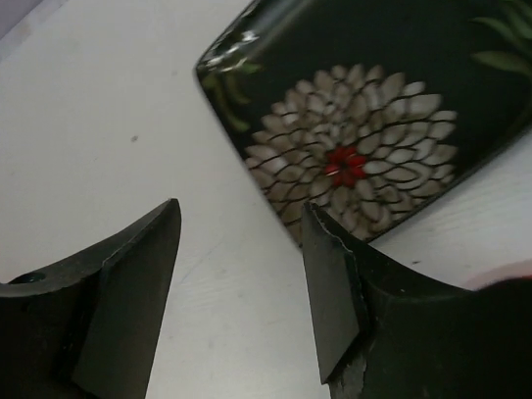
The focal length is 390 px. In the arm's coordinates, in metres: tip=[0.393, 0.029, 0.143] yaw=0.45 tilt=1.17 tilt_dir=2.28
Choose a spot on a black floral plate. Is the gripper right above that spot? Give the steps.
Black floral plate: pixel (400, 53)
Going straight down, the gripper lands at: (343, 228)
Error right in the image ≈ 0.045 m
Error up in the image ≈ 0.110 m
Image right, in the arm's axes = (cos(yaw), sin(yaw)) = (cos(0.45), sin(0.45)) = (0.900, 0.435)
Image up, in the arm's axes = (-sin(yaw), cos(yaw)) = (-0.435, 0.900)
Move = error right × image right + error up × image up = 0.045 × (0.900, 0.435) + 0.110 × (-0.435, 0.900) = (-0.007, 0.119) m
Target = tip + move = (0.393, 0.029) + (-0.007, 0.119) = (0.386, 0.148) m
Length of the move = √((-0.007)² + 0.119²) = 0.119 m
Lined up (within 0.02 m)? 0.119 ≥ 0.02, so no
